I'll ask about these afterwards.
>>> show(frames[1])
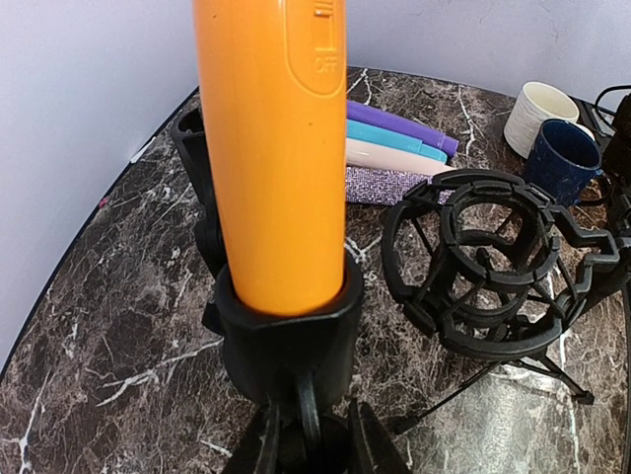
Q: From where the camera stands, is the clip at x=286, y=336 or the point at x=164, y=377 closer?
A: the clip at x=286, y=336
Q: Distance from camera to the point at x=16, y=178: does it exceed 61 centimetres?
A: no
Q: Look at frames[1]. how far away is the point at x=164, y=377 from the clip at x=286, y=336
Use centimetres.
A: approximately 27.3 centimetres
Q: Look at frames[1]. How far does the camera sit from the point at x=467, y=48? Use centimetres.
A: approximately 52.0 centimetres
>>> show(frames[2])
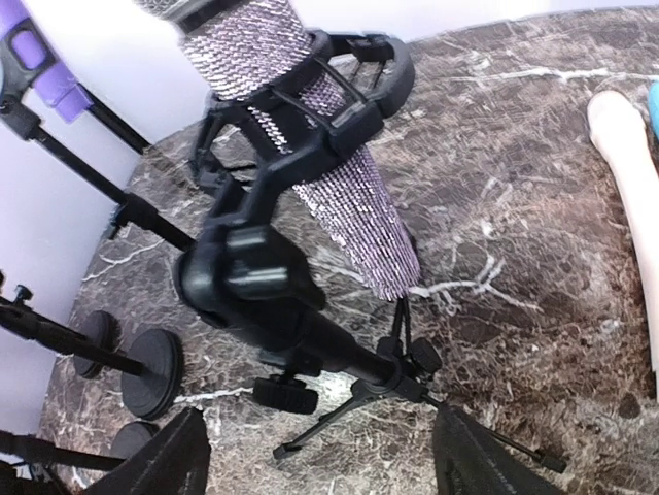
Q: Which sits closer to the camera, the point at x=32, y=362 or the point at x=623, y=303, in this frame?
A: the point at x=623, y=303
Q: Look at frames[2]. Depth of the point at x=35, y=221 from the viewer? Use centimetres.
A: approximately 56.2 centimetres
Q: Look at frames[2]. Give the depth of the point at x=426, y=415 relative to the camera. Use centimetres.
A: approximately 21.1 centimetres
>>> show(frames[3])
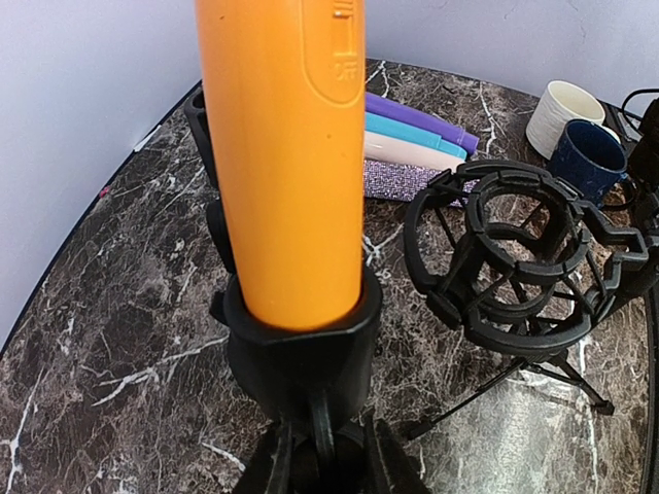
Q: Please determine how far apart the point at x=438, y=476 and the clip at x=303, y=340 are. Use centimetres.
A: approximately 24.3 centimetres
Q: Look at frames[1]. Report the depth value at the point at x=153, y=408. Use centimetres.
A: approximately 27.1 centimetres
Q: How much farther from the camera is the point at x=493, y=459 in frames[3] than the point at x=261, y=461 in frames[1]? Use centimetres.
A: 16.8 centimetres
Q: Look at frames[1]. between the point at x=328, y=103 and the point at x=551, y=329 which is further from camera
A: the point at x=551, y=329
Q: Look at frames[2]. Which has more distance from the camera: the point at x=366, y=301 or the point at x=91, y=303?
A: the point at x=91, y=303
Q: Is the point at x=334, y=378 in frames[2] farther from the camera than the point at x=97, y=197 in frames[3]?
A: no
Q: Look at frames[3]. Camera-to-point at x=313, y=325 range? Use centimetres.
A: approximately 7.5 centimetres
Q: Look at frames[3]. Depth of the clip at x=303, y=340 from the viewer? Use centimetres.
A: approximately 7.4 centimetres
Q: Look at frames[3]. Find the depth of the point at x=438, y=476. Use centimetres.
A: approximately 22.9 centimetres
